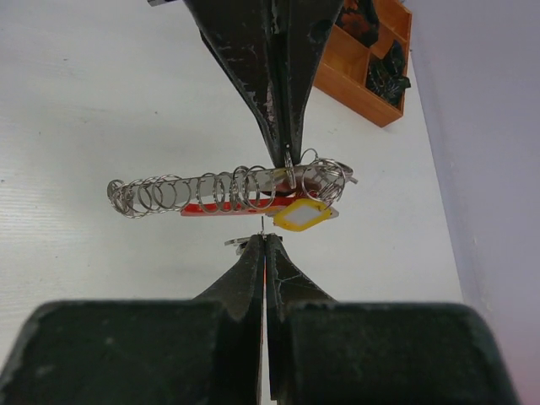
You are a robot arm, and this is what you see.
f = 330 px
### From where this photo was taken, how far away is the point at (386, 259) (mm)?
517

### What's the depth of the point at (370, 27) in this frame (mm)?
514

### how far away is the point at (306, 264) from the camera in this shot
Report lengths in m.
0.446

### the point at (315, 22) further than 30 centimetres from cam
no

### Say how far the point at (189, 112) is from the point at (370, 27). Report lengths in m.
0.321

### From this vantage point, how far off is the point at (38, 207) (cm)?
31.7

